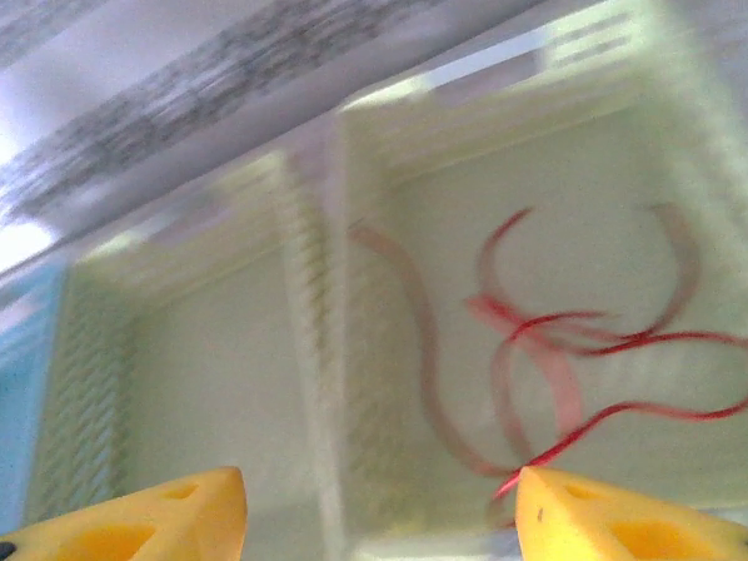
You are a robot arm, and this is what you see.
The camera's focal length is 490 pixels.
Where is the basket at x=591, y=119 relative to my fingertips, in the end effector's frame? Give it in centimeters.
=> 15.3 centimeters to the right, 4.0 centimeters up, 30.2 centimeters forward.
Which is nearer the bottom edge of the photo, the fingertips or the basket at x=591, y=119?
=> The fingertips.
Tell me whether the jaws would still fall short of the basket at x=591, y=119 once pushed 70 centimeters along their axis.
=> Nope.
